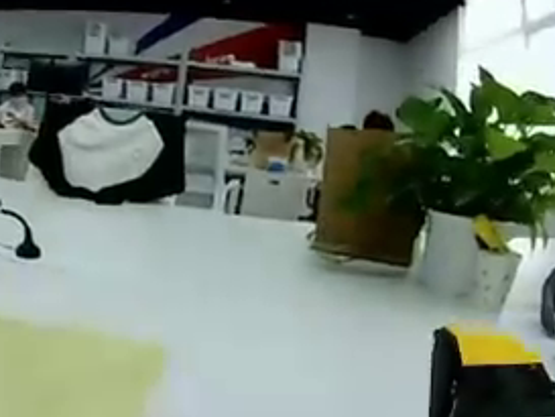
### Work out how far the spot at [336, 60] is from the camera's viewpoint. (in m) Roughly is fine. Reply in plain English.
Estimated at 5.2m.

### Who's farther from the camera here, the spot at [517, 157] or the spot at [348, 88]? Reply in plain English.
The spot at [348, 88] lies farther out.

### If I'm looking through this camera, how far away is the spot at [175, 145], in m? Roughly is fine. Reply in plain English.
That's 1.2m.

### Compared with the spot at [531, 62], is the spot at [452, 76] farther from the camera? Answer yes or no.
Yes.

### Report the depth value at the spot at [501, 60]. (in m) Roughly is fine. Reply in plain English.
About 3.1m from the camera.

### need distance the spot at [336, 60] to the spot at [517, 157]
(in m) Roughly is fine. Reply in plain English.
approx 4.9m

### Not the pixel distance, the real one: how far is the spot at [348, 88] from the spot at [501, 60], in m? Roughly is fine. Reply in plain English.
That's roughly 2.3m.

